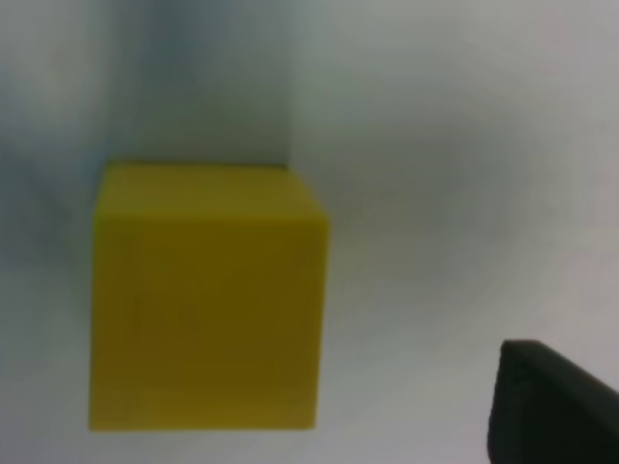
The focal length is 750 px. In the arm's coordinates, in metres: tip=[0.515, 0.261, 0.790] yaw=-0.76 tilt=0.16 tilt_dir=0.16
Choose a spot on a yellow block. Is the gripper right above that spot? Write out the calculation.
Yellow block: pixel (210, 257)
Spot straight below the gripper: (243, 345)
Error right in the image: about -0.006 m
Error up in the image: about 0.016 m
Image right, in the arm's axes = (cos(yaw), sin(yaw)) = (cos(-0.76), sin(-0.76)) = (0.725, -0.689)
Image up, in the arm's axes = (-sin(yaw), cos(yaw)) = (0.689, 0.725)
Move = error right * image right + error up * image up = -0.006 * (0.725, -0.689) + 0.016 * (0.689, 0.725) = (0.007, 0.016) m
New position = tip + move = (0.515, 0.261) + (0.007, 0.016) = (0.522, 0.277) m
Distance to move = sqrt(0.007^2 + 0.016^2) = 0.017 m
Lined up (within 0.02 m)? 0.017 < 0.02, so yes
